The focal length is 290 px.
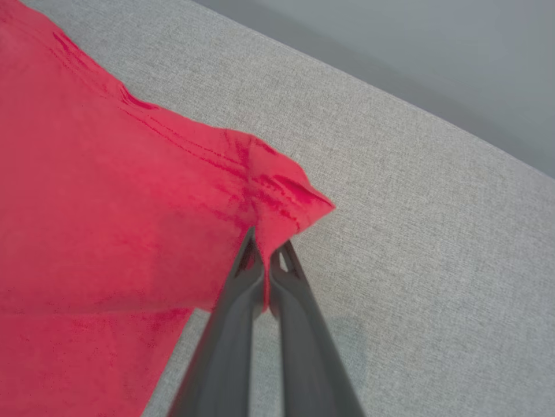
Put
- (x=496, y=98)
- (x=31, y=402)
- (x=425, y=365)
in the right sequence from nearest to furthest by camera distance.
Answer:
1. (x=31, y=402)
2. (x=425, y=365)
3. (x=496, y=98)

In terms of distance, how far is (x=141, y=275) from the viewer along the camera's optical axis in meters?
0.155

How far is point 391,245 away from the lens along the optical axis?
0.195 meters

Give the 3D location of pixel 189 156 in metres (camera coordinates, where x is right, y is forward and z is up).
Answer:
(-0.055, 0.172, 0.032)

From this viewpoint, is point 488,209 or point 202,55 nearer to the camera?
point 202,55

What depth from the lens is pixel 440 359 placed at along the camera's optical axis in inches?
7.50

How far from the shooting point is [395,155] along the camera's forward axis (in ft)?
0.693

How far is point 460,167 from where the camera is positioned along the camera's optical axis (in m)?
0.222

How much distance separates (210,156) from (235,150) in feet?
0.052

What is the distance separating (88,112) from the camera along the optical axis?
0.166 meters

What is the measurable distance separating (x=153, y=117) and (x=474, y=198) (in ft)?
0.763

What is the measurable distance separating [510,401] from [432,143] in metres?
0.188

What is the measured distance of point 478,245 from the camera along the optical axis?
209mm

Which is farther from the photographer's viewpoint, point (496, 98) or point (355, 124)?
point (496, 98)

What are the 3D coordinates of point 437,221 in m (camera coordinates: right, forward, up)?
(0.111, 0.206, -0.009)

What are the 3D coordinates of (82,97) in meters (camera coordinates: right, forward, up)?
(-0.122, 0.167, 0.070)

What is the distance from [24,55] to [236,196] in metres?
0.165

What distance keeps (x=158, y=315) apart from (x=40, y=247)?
0.249 ft

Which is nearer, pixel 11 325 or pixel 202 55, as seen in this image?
pixel 11 325

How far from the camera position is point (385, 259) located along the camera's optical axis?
0.631 ft

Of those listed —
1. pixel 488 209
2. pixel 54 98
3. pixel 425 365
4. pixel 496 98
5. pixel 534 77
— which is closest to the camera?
pixel 54 98

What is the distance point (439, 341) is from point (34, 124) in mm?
290

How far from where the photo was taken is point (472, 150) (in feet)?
0.756
